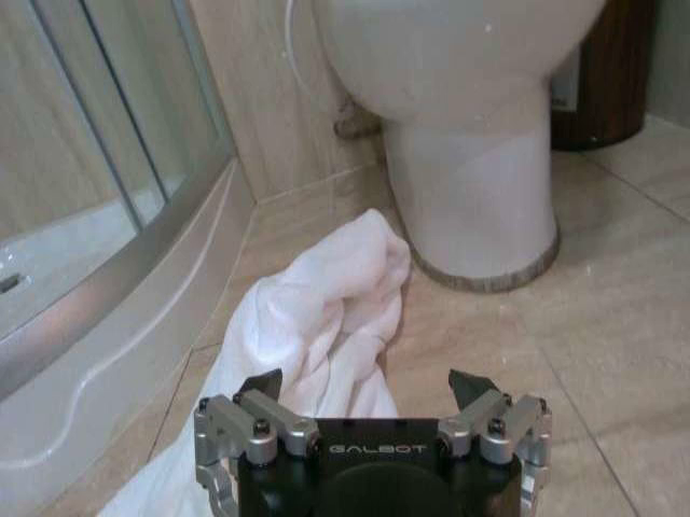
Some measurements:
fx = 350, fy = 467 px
the surface at 2,386 z-depth (cm): 47.4
range the surface at 2,386 to the surface at 384,72 (cm): 60.4
the surface at 384,72 depth value (cm): 45.2
